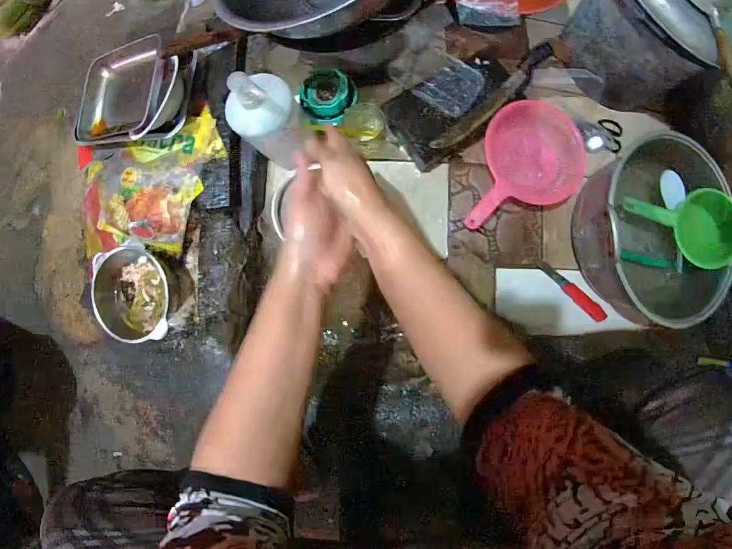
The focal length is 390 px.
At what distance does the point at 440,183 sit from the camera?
760 mm

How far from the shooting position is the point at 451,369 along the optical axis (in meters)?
0.346

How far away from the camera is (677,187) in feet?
1.789

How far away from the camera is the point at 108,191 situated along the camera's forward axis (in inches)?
26.32

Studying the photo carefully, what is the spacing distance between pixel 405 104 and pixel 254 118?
0.322 meters

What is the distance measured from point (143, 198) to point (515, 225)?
2.411ft

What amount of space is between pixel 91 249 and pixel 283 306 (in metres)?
0.605

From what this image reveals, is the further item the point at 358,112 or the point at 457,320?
the point at 358,112

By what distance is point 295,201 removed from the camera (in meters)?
0.388

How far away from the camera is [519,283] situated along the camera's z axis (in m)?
0.784

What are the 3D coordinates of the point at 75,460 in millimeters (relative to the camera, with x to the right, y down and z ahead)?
(-705, 456, 678)

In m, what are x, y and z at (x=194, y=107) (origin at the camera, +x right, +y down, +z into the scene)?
(-0.335, -0.324, 0.665)

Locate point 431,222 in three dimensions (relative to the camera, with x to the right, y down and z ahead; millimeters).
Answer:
(128, -101, 757)

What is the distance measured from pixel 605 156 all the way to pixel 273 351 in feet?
2.479

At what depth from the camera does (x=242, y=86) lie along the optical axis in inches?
18.48

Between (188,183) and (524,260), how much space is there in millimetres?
666

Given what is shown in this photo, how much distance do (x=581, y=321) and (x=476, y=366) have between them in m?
0.522

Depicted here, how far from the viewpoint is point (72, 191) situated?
696mm

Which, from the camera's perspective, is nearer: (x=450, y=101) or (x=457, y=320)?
(x=457, y=320)

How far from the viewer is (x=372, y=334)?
777 millimetres
